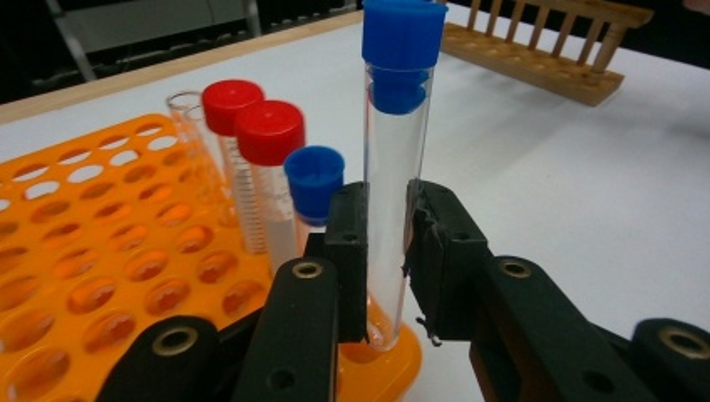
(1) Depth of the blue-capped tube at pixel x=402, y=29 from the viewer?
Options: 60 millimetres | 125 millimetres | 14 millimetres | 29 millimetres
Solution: 60 millimetres
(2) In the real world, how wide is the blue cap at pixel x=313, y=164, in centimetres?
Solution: 1.3 centimetres
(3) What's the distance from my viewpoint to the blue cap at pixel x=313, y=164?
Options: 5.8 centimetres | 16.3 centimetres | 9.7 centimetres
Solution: 9.7 centimetres
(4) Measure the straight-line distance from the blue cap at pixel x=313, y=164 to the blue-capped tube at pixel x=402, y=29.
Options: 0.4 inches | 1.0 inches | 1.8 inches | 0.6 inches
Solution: 1.8 inches
